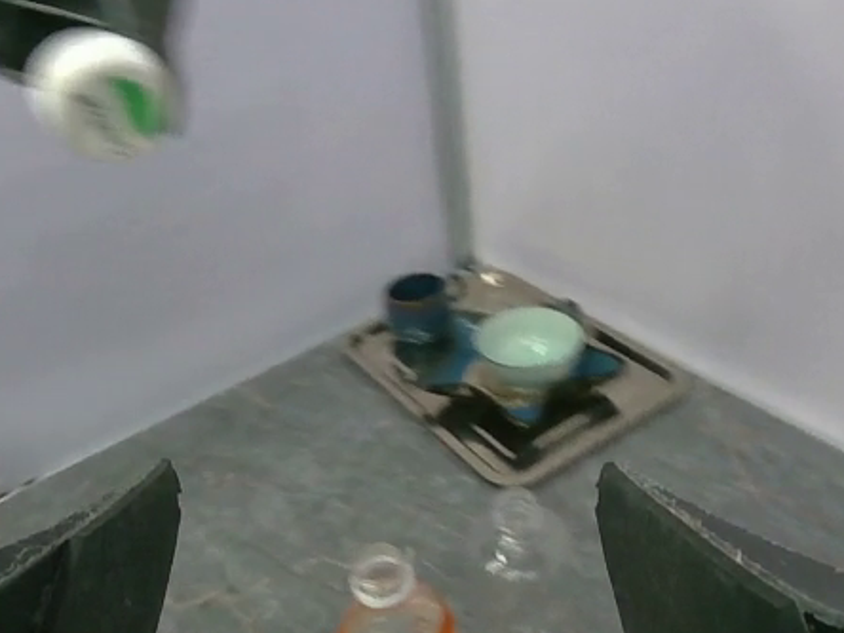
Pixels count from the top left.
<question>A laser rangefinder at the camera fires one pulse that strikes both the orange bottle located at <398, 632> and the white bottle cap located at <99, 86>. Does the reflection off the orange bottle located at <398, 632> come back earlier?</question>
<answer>No</answer>
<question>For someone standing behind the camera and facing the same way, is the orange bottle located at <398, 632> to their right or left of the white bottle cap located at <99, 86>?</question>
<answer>Right</answer>
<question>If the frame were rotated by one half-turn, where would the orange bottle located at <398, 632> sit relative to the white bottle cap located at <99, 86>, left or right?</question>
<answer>Left</answer>
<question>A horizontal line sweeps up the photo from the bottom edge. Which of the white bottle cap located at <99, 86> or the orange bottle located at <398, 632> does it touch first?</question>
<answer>The orange bottle</answer>
